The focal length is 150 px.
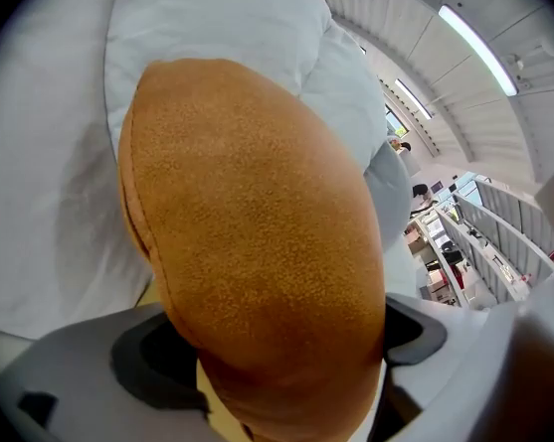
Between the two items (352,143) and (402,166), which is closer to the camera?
(352,143)

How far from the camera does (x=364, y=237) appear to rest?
9.9 centimetres

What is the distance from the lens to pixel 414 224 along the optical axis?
1890 mm

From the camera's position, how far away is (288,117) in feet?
0.340

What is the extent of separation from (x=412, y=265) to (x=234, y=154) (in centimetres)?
45.5

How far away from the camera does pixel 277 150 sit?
10.3 cm

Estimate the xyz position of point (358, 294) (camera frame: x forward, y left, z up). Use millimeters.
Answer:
(97, -61, -56)

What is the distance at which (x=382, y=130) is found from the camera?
0.214 meters

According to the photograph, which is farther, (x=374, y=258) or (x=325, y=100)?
(x=325, y=100)

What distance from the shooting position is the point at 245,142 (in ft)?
0.344

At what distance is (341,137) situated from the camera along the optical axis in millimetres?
174

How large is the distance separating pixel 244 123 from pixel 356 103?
17.0 cm

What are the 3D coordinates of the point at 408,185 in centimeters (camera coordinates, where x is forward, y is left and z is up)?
(25.8, -28.6, 8.1)

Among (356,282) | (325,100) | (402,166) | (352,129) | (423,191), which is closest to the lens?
(356,282)

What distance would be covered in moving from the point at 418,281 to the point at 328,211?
2.156 metres

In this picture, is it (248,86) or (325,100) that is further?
(325,100)

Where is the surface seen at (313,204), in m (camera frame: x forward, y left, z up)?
(0.100, -0.025, 0.012)

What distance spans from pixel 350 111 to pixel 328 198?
0.158m

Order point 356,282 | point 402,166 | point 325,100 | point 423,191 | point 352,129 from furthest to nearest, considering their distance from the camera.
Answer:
point 423,191 > point 402,166 > point 352,129 > point 325,100 > point 356,282

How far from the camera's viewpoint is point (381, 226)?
27.0 centimetres

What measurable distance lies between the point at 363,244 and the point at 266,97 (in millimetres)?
141

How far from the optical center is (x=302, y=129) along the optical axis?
0.103m

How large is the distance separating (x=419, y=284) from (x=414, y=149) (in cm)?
468.3
